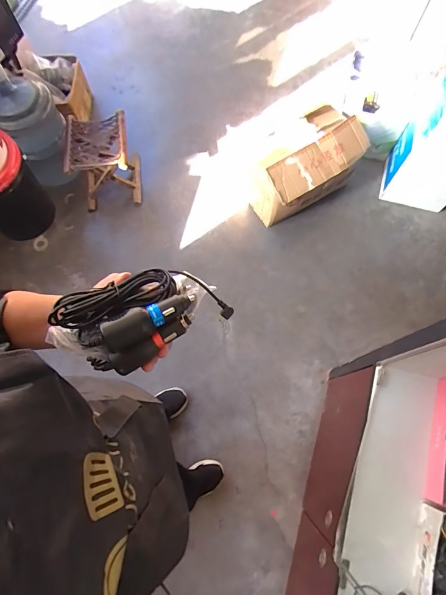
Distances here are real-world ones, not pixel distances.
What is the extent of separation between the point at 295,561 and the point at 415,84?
1760 millimetres

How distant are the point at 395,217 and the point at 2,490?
1584mm

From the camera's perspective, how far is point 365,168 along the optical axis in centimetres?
152.1

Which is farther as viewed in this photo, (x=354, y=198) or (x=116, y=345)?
(x=354, y=198)

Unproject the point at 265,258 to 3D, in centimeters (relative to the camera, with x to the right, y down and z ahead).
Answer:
(17.7, -16.4, 146.0)

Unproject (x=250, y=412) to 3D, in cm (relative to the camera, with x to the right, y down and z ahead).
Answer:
(9.8, 40.6, 123.5)

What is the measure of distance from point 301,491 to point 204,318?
0.662 m

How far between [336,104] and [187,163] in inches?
26.38

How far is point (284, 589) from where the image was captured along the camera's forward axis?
1061 mm

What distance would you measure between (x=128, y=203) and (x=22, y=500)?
142.0cm

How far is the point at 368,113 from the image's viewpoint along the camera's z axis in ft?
4.531

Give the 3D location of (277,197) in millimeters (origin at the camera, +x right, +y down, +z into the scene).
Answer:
(196, -358, 1253)

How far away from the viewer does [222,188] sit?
60.60 inches

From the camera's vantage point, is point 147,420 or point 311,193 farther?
point 311,193

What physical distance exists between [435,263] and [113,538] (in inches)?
57.94

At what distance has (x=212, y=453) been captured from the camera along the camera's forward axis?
1183 millimetres

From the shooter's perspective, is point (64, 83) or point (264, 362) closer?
point (264, 362)

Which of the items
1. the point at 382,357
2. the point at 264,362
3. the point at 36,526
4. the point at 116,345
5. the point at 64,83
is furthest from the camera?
the point at 64,83

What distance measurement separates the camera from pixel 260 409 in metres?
1.236

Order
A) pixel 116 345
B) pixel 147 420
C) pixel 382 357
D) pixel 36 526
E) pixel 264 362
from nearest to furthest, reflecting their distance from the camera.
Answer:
pixel 36 526 < pixel 116 345 < pixel 147 420 < pixel 382 357 < pixel 264 362

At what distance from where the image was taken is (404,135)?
1.396 meters

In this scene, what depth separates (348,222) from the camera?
56.94 inches

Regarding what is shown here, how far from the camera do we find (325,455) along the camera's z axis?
116.1 cm
